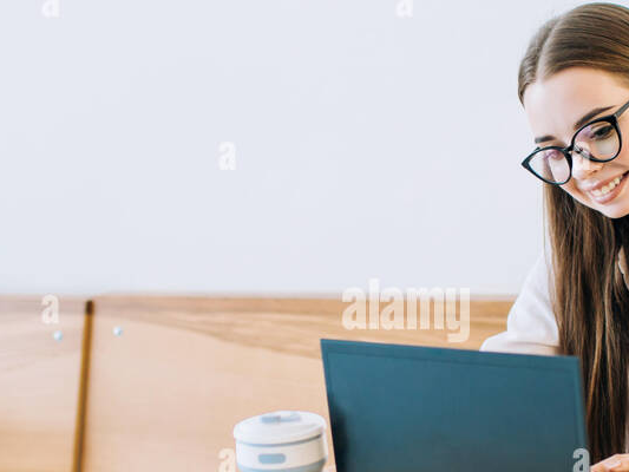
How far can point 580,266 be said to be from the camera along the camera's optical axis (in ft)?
4.82

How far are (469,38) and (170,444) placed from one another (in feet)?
3.25

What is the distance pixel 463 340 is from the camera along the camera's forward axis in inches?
80.1

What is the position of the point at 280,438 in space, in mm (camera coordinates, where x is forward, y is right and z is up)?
(1111, -34, -200)

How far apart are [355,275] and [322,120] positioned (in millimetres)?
314

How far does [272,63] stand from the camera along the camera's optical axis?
235 centimetres

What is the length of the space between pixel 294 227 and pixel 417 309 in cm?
35

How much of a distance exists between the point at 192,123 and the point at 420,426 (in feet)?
4.85

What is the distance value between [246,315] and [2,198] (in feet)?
2.39

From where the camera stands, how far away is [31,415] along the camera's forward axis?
241cm

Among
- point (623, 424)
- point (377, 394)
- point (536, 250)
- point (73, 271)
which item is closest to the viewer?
point (377, 394)

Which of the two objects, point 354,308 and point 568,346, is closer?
point 568,346

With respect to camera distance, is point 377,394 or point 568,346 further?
point 568,346

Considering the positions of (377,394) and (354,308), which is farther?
(354,308)

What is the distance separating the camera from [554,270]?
151 centimetres

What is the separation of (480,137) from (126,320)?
0.81m

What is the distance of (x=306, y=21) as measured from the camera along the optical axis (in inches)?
91.2

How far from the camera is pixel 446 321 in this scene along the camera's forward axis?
6.76ft

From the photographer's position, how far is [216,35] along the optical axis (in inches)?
94.6

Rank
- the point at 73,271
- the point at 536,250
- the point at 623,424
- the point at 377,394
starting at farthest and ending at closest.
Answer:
the point at 73,271, the point at 536,250, the point at 623,424, the point at 377,394

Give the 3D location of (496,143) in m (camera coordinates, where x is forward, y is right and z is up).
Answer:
(2.16, 0.35, 0.17)

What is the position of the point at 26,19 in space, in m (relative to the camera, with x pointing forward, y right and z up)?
(2.60, -0.62, 0.46)

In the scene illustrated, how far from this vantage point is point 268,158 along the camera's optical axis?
92.9 inches
